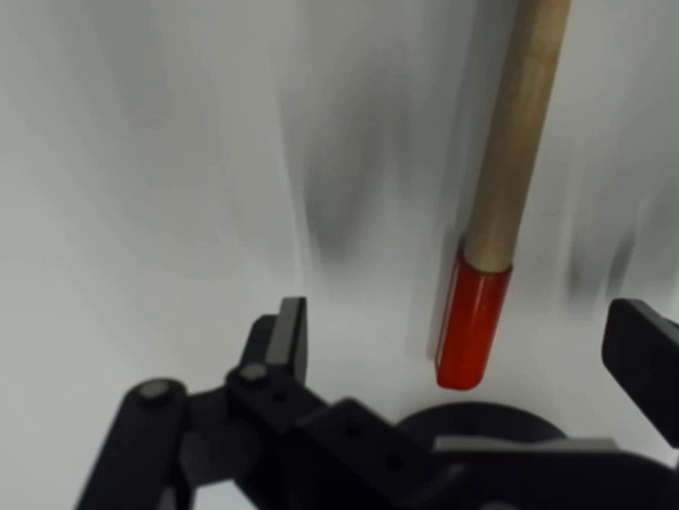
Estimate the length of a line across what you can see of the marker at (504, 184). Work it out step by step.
Real size ≈ 1.3 cm
Edges: (479, 178), (528, 190)
Apparent size = √((528 - 479)² + (190 - 178)²) = 50 px
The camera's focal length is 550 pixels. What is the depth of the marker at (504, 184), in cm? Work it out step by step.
Depth = focal length × real size / apparent size = 550 × 1.3 / 50 = 14.3 cm
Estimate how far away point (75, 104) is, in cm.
16.6
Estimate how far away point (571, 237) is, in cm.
16.7
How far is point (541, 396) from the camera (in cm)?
20.0
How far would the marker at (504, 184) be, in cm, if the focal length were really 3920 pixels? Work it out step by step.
Depth = focal length × real size / apparent size = 3920 × 1.3 / 50 = 101.9 cm
